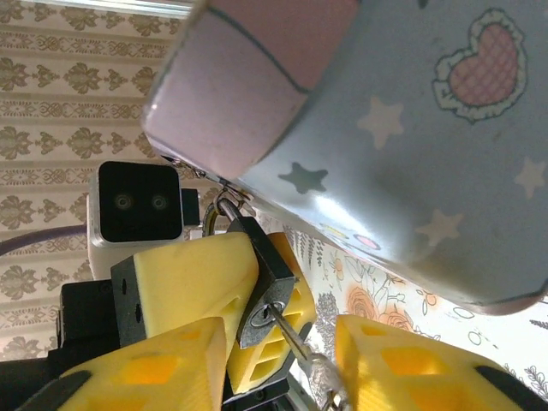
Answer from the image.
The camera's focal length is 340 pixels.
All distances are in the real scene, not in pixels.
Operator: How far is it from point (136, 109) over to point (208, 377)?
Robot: They're about 787 mm apart.
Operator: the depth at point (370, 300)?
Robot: Around 227 mm.
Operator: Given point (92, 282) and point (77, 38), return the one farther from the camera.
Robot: point (77, 38)
